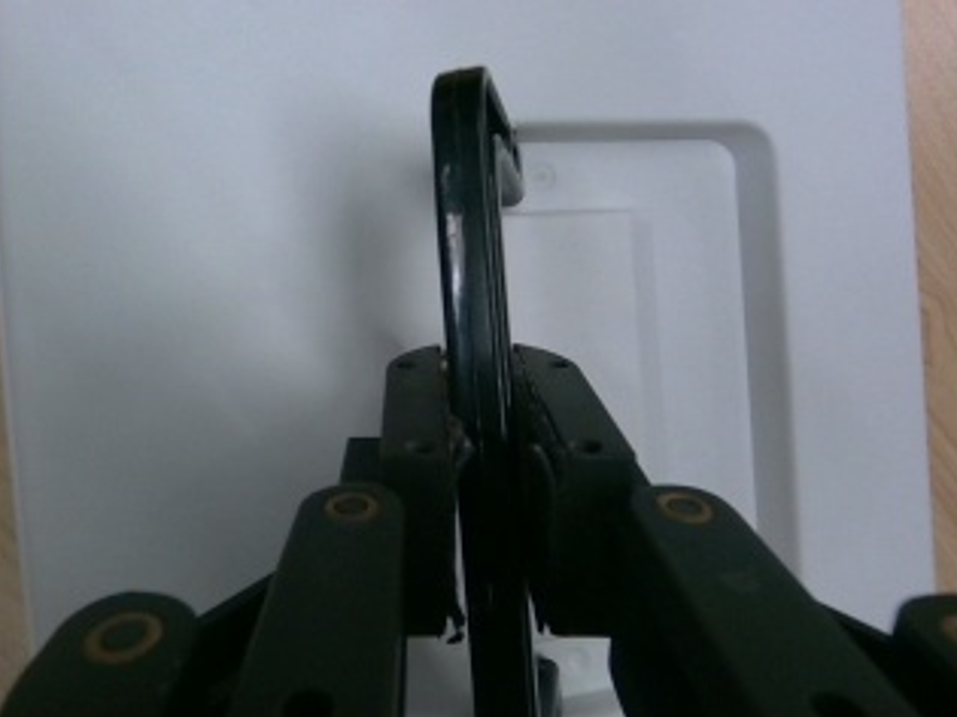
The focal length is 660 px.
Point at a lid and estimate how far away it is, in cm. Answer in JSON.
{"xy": [202, 305], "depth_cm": 11.0}
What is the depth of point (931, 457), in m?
0.175
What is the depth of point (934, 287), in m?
0.172
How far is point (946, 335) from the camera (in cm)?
17.3
